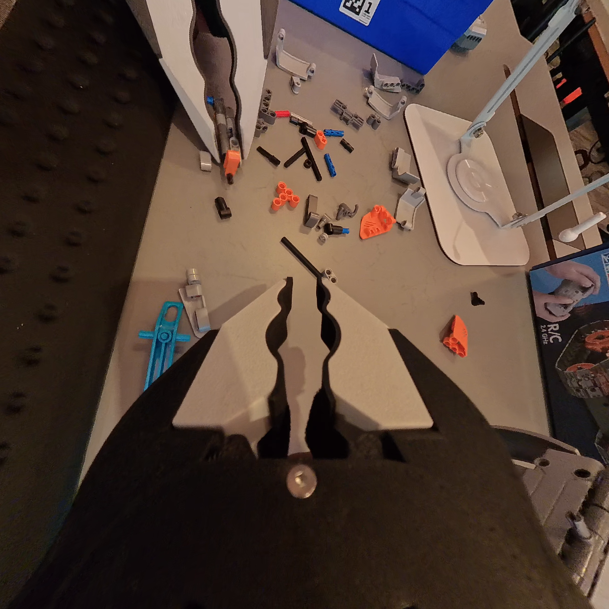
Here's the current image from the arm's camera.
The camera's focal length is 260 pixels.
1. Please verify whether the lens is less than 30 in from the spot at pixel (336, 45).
Yes
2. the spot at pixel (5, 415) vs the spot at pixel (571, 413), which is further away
The spot at pixel (571, 413) is farther.
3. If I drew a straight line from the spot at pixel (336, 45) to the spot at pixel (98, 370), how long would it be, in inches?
16.6 in or so.
